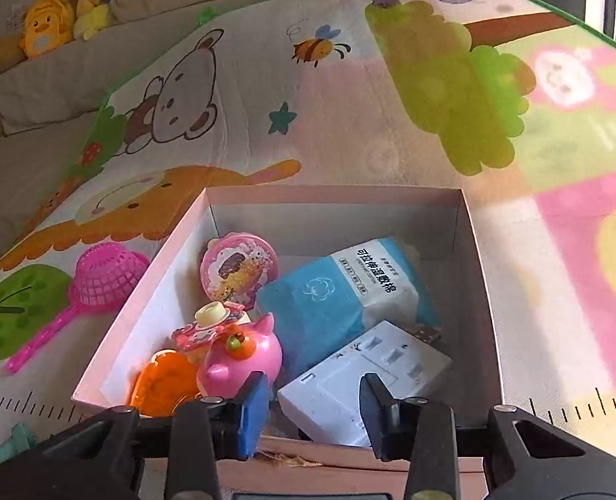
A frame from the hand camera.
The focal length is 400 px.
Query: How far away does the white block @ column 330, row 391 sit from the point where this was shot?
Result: That's 18.3 centimeters.
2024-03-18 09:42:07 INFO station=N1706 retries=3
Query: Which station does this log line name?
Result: The log line names station N1706.
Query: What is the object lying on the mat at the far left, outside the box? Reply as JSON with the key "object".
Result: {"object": "pink toy net with a handle"}
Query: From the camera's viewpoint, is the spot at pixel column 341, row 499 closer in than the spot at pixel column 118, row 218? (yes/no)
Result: Yes
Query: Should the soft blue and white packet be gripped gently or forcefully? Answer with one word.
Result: Gently
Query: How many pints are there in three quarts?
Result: Six pints
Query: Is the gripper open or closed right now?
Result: The gripper is open.
